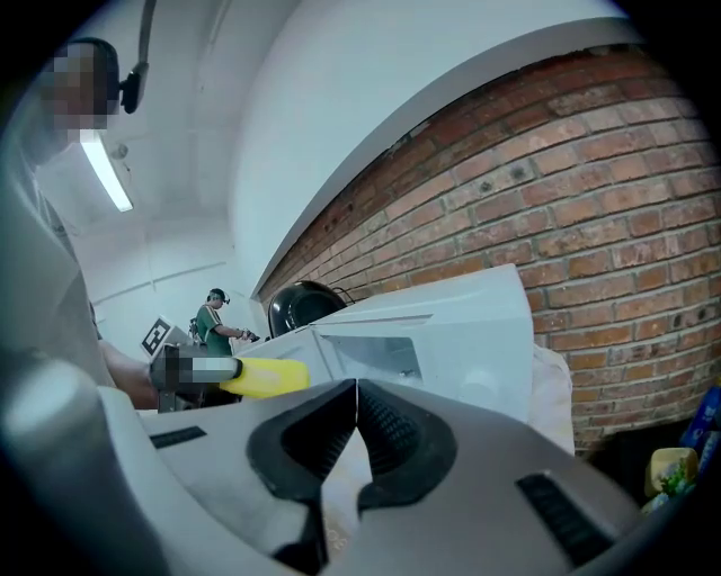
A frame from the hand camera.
Question: Identify the one closer to the camera: the spot at x=336, y=329 or the corn at x=266, y=377.
Answer: corn at x=266, y=377

Question: Depth to the spot at x=255, y=293, please. I need it in cm. Just the number.
Answer: 217.8

Question: How far does the spot at x=503, y=204 lie from the point of view of this shot? I need it in cm. Just the number.
Answer: 29.4

Question: Find the distance between the spot at x=457, y=384 and the camera. I need it in cm. Just the number.
Answer: 15.1

Question: Depth comparison between the spot at x=278, y=165 and the spot at x=273, y=206: which is farther?
Answer: spot at x=273, y=206

Question: In this picture, how far from the camera is the spot at x=316, y=405? I need it in cm. Just the number.
Answer: 7.2

Question: What's the distance between the corn at x=266, y=377 and the spot at x=336, y=329? I need it in cm. Just the number.
Answer: 18.7

